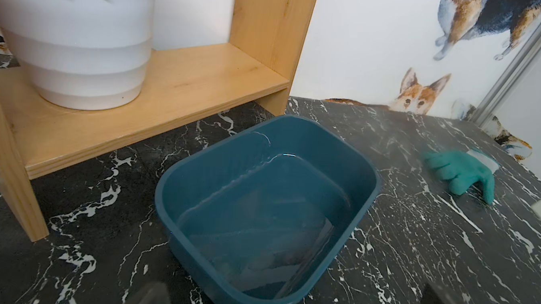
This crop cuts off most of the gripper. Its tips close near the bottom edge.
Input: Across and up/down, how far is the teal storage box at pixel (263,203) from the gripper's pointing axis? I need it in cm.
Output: 4.1 centimetres to the left and 12.3 centimetres down.
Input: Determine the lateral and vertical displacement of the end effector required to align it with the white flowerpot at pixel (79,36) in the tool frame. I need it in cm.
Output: 16.9 centimetres to the left and 6.4 centimetres up.
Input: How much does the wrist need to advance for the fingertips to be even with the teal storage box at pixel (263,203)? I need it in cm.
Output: 20.5 centimetres.
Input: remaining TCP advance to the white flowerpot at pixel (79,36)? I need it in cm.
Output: 16.0 centimetres.
